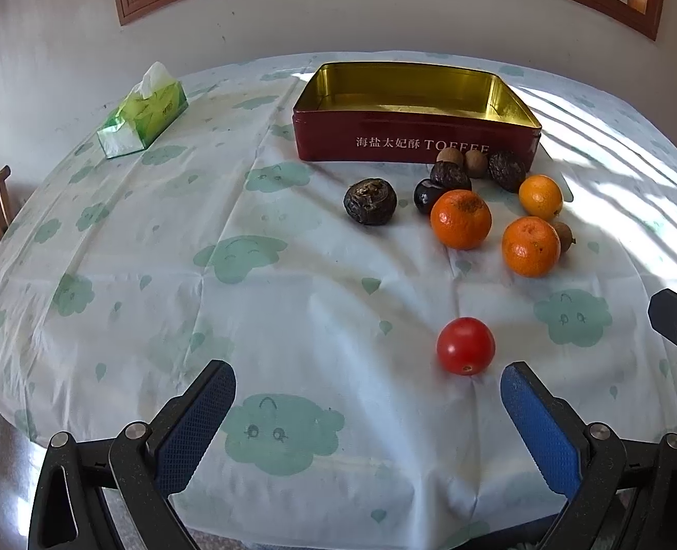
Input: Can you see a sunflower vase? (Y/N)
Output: N.
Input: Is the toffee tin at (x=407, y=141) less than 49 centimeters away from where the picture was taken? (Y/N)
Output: Y.
